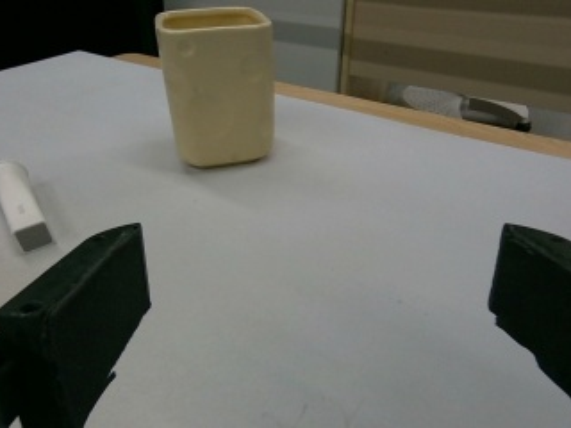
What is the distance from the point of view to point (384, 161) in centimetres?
33.5

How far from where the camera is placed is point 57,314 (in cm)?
6.0

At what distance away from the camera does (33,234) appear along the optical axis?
237mm

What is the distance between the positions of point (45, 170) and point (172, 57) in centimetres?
15.5

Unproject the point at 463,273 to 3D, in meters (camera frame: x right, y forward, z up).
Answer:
(0.104, 0.227, -0.035)

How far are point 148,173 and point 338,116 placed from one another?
0.21m

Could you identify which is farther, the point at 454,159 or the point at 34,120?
the point at 34,120

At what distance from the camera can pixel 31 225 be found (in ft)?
0.77

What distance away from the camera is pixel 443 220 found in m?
0.27

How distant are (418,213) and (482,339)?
10.5 centimetres

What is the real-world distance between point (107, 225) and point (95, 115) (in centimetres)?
21.3

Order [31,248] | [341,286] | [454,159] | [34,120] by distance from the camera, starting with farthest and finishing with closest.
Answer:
1. [34,120]
2. [454,159]
3. [31,248]
4. [341,286]

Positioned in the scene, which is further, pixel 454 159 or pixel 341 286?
pixel 454 159

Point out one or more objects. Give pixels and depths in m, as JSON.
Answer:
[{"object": "tube", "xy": [18, 204], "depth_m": 0.248}]

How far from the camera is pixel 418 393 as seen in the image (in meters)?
0.17

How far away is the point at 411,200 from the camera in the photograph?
0.29 metres

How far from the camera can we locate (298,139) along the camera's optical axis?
36.9 cm

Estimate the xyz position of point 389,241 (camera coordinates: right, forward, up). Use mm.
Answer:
(67, 250, -18)
